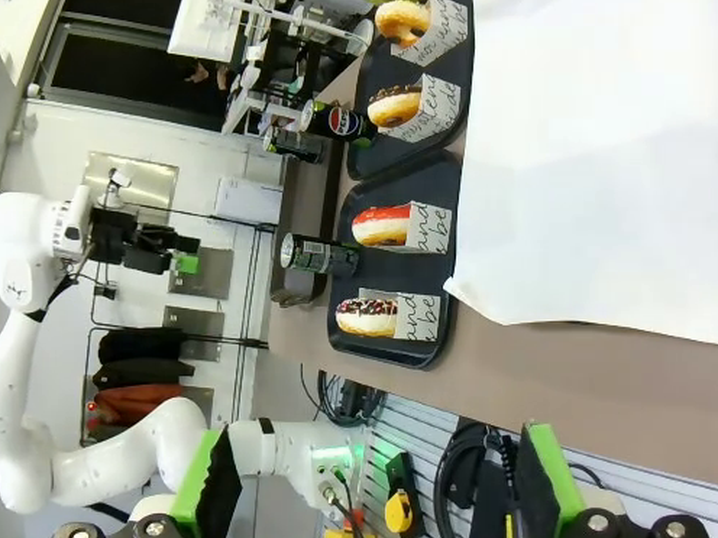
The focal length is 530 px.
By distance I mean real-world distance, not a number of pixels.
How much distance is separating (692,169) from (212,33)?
3.079m

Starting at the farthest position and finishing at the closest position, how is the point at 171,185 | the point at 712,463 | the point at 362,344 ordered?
1. the point at 171,185
2. the point at 362,344
3. the point at 712,463

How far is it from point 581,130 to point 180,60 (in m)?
4.577

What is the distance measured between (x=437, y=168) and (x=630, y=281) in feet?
1.053

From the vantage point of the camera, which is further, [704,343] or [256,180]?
[256,180]

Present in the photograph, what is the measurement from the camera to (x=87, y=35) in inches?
155.97

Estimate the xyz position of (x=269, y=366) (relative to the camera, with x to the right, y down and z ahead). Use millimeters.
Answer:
(-708, 773, 4104)

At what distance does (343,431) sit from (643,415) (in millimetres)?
794

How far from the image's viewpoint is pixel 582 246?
1.265ft

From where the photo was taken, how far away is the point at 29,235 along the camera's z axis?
2.045 ft

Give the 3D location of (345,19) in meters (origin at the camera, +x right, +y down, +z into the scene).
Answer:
(-0.084, -1.564, 3.061)

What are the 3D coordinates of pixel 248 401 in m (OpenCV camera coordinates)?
(-0.933, 1.108, 4.280)

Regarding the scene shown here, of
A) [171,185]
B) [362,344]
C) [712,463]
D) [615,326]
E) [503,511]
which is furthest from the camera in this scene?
[171,185]

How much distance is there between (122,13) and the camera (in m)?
4.047

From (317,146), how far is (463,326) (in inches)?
22.63

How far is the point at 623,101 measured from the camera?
0.360 m

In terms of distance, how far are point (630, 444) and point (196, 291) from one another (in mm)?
4154

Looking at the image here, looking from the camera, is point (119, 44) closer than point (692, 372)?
No

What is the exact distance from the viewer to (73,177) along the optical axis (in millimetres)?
3909

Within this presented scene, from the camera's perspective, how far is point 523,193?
17.67 inches

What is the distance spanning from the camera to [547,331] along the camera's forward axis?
0.433 meters

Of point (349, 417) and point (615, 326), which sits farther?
point (349, 417)

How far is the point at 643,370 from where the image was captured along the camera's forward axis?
33.6cm
